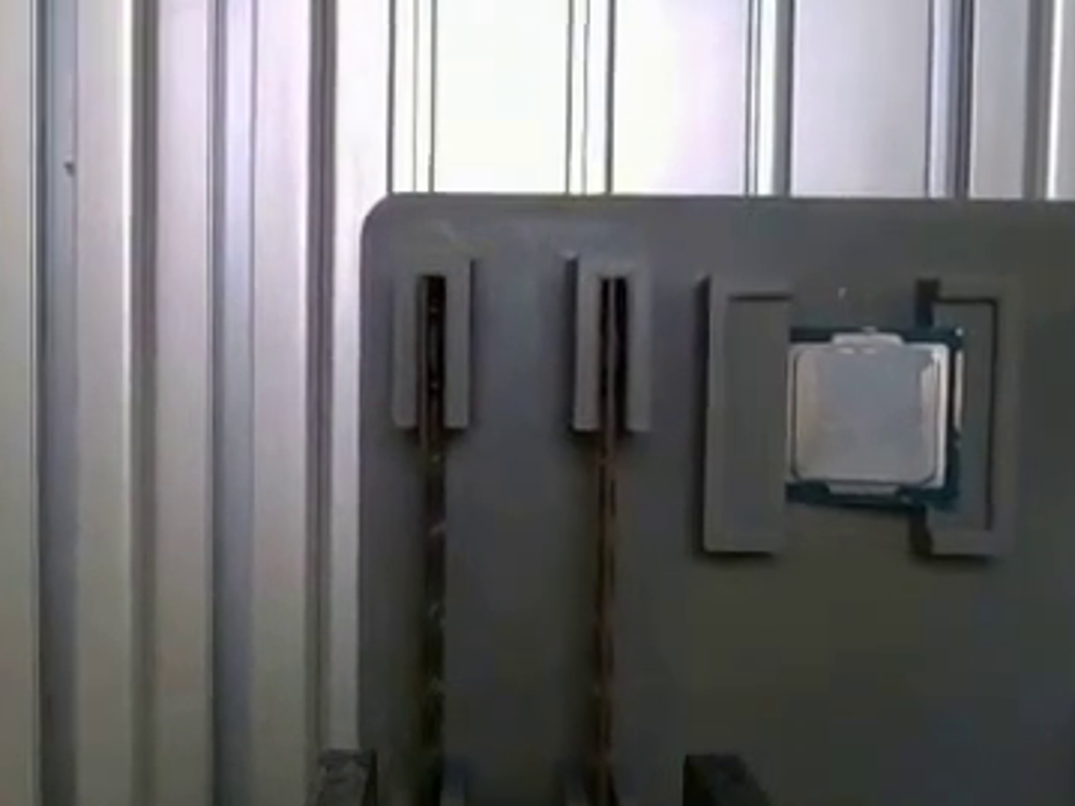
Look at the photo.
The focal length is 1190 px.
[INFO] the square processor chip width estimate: 3 cm
